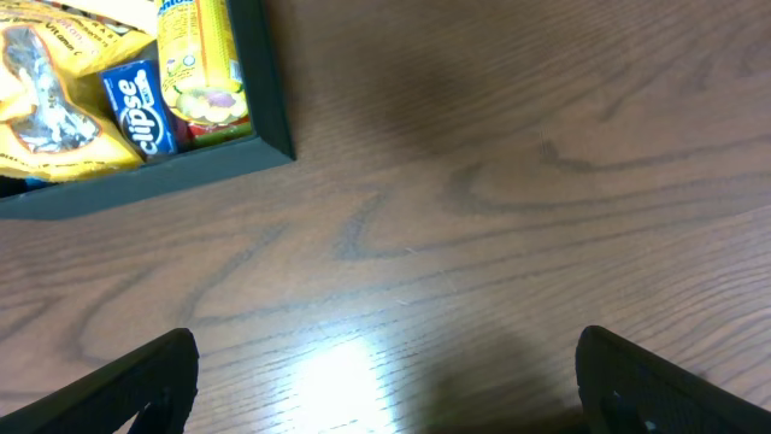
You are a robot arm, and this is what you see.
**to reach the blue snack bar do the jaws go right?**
no

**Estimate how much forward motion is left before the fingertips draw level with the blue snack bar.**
Moving straight along its axis, the tool tip reaches the level of the blue snack bar after 199 millimetres.

